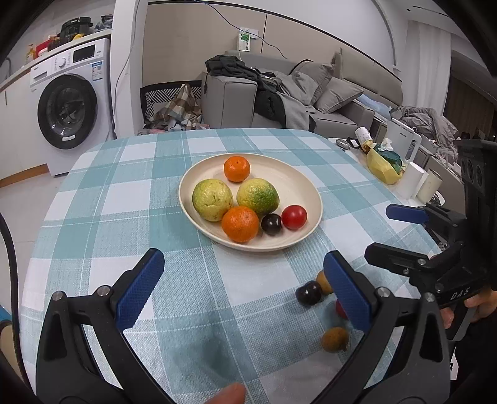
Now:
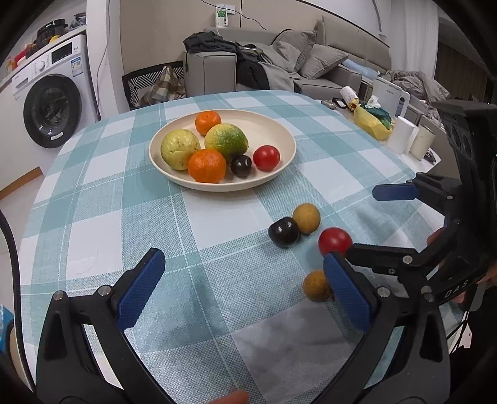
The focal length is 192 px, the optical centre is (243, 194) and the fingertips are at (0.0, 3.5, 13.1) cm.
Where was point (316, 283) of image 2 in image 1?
[334, 339]
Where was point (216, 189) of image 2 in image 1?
[249, 249]
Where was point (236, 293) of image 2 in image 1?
[265, 345]
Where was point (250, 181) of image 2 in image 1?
[279, 242]
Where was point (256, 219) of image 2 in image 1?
[283, 278]
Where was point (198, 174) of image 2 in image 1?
[232, 233]
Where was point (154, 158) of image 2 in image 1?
[184, 203]
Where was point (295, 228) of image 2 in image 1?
[319, 290]
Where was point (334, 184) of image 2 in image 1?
[352, 243]
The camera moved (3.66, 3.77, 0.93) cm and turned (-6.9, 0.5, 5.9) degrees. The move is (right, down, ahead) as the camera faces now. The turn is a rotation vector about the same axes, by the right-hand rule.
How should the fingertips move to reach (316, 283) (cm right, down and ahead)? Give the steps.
Match in image 1: (334, 339)
Lens distortion: too large to triangulate
Depth ≈ 12.1 cm
Right of the camera ≈ 5.3 cm
Down from the camera ≈ 6.4 cm
Offset = (right, down, depth) − fingertips = (5.3, 6.4, 12.1) − (0.0, 3.5, 13.1) = (5.3, 2.9, -1.0) cm
Between the fingers? no
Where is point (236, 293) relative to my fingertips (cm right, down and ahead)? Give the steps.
Match in image 1: (265, 345)
Lens distortion: too large to triangulate
Depth ≈ 13.6 cm
Right of the camera ≈ -0.5 cm
Down from the camera ≈ 7.7 cm
Offset = (right, down, depth) − fingertips = (-0.5, 7.7, 13.6) − (0.0, 3.5, 13.1) = (-0.5, 4.2, 0.5) cm
Between the fingers? no
